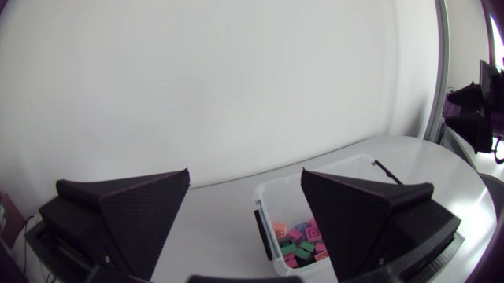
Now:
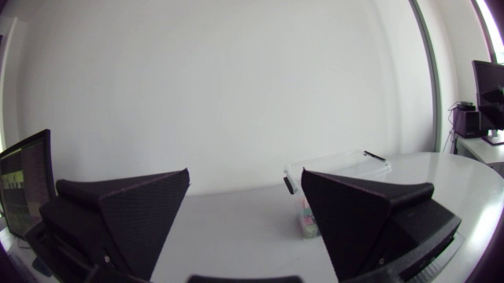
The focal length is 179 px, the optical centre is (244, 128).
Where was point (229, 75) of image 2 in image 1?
[166, 24]
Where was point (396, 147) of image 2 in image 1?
[386, 126]
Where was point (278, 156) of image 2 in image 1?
[244, 143]
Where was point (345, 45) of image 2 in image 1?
out of view
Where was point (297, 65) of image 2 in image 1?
[277, 9]
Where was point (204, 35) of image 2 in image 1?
out of view
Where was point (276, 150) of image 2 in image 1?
[240, 135]
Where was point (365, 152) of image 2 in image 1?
[375, 163]
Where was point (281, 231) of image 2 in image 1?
[253, 268]
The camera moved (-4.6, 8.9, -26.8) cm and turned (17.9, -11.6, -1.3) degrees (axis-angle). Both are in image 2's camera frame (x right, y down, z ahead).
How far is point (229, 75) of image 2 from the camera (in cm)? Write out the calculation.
Same point in image 1: (166, 24)
Lens distortion: too large to triangulate
Estimated depth ≈ 72.7 cm
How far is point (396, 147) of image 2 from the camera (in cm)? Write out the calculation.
Same point in image 1: (386, 126)
Lens distortion: too large to triangulate
Estimated depth ≈ 80.7 cm
